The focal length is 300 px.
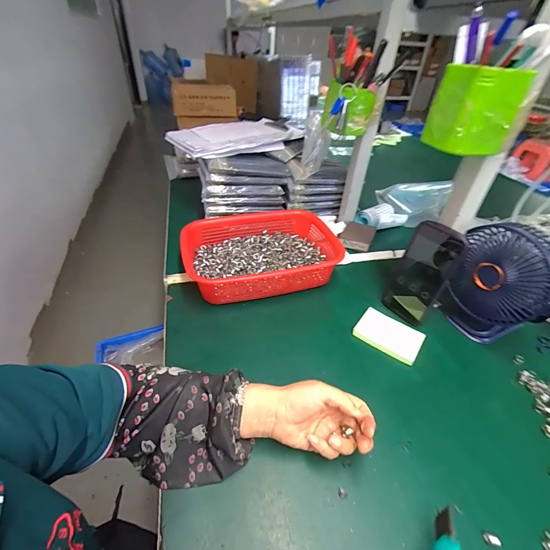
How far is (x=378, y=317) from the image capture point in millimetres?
502

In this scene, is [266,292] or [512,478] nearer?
[512,478]

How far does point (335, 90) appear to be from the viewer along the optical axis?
0.550 meters

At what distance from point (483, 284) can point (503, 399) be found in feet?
0.526

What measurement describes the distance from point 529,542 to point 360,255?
488mm

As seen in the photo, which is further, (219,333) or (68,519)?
(219,333)

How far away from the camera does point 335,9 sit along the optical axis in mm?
775

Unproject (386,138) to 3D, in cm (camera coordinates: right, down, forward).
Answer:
(60.9, -74.6, 161.4)

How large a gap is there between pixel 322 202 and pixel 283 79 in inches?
46.75

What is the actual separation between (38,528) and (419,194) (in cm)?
90.1

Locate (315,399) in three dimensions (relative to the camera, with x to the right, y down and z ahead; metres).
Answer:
(0.042, 0.130, 0.308)

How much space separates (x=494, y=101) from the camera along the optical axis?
302 mm

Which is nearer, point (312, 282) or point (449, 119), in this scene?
point (449, 119)

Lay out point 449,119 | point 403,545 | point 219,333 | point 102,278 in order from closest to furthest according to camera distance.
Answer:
point 403,545 → point 449,119 → point 219,333 → point 102,278

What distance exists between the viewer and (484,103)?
304mm

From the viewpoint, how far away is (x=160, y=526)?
0.287 metres

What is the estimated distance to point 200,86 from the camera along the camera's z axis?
1.418 meters

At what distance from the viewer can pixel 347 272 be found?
2.040ft

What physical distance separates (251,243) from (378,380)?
35.1cm

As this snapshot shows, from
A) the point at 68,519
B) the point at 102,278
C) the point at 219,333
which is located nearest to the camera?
the point at 68,519

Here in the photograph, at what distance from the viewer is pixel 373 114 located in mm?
590

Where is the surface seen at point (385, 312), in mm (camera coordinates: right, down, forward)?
(191, 66, 511)

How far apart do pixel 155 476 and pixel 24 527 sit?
0.127 metres
